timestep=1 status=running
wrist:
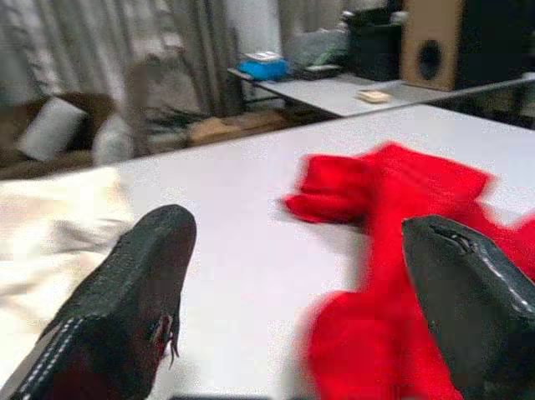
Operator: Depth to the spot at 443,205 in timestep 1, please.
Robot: 11.1 inches
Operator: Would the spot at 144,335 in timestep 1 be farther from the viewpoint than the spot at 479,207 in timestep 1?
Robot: no
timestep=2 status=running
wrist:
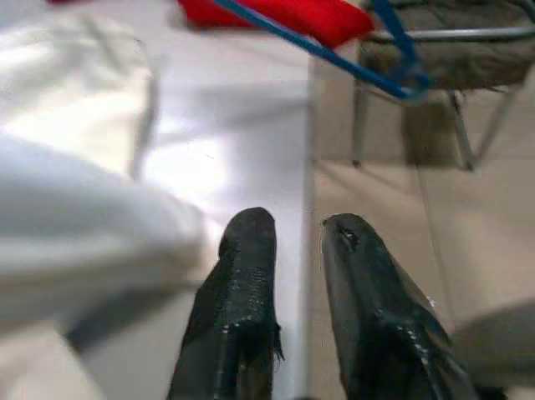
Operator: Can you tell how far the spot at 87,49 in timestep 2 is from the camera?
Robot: 9.8 inches
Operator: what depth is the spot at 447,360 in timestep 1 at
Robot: 3.0 inches
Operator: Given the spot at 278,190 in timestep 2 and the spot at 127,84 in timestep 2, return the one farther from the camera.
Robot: the spot at 127,84 in timestep 2
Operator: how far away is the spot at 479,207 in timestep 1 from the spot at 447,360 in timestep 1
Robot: 10.9 inches
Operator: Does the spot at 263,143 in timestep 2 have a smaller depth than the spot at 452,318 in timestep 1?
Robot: no
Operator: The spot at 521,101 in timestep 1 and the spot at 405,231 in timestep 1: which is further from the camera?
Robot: the spot at 521,101 in timestep 1
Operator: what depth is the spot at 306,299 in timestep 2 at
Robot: 5.8 inches
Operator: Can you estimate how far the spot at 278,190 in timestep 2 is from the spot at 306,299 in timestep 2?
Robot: 2.6 inches
